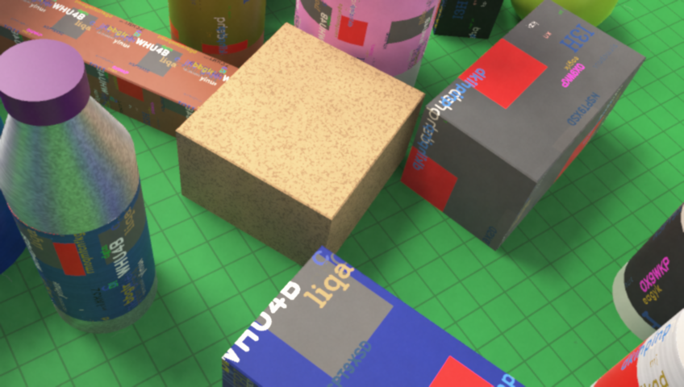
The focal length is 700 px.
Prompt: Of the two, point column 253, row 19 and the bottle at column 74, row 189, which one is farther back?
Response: Point column 253, row 19.

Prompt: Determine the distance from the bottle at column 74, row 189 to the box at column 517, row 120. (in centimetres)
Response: 23.6 centimeters.

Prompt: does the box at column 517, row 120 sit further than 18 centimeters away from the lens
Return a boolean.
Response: True

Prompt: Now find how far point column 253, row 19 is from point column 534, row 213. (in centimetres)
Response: 22.0 centimeters.

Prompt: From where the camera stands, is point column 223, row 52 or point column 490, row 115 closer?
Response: Point column 490, row 115.

